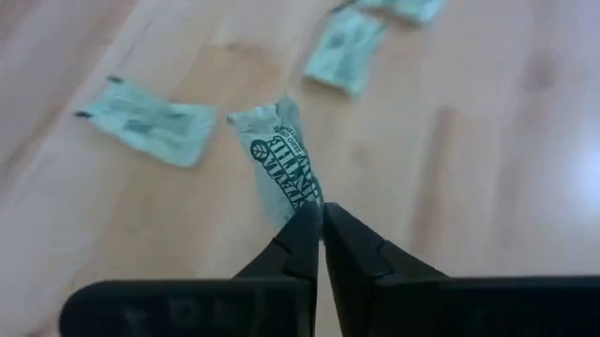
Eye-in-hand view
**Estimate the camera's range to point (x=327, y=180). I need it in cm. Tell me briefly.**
Depth: 15.0 centimetres.

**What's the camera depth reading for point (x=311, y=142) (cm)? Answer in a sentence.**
I'd estimate 15.5 centimetres.

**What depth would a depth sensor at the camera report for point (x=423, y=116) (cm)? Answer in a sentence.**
That's 16.7 centimetres.

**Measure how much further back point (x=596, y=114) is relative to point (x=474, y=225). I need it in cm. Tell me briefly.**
Close to 2.9 centimetres.

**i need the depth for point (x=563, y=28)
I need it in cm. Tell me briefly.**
Close to 19.9 centimetres.

